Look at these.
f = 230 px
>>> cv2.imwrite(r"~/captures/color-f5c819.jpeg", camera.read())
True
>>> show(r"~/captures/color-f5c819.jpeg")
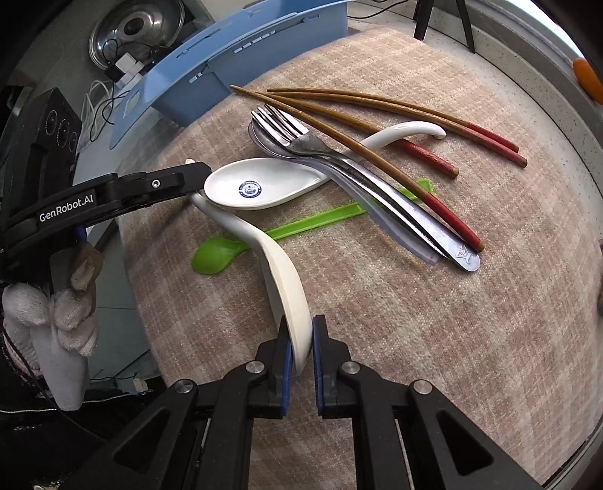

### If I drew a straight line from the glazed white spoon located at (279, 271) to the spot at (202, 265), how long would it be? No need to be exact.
approximately 3 in

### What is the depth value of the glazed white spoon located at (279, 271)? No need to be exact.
approximately 4 in

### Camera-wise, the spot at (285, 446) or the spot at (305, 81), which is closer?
the spot at (285, 446)

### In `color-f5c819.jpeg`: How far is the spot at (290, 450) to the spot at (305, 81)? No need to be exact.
approximately 12 in

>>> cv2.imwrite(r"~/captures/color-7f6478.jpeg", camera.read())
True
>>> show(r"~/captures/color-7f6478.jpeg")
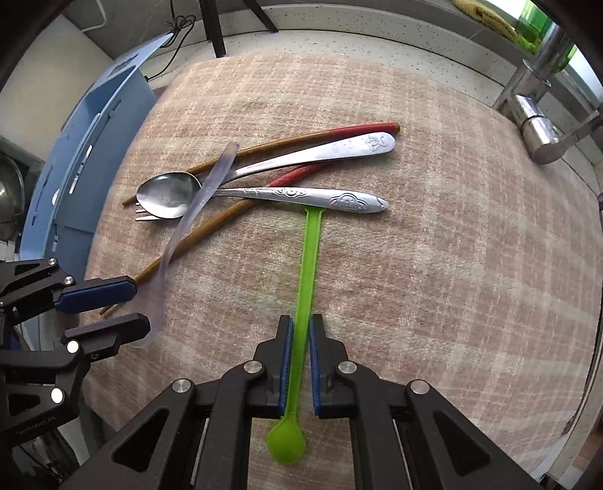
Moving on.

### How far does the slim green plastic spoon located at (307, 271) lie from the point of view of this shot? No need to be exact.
approximately 5 in

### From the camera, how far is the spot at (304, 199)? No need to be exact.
approximately 5 in

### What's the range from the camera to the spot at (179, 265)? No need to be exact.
approximately 5 in

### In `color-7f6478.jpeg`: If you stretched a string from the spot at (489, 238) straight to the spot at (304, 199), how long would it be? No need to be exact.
approximately 5 in

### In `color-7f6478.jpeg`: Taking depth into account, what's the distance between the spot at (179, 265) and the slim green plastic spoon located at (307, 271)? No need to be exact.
approximately 3 in

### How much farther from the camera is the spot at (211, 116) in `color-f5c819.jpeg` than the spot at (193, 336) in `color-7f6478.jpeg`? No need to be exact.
2 in

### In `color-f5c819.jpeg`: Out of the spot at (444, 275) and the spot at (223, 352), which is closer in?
the spot at (444, 275)

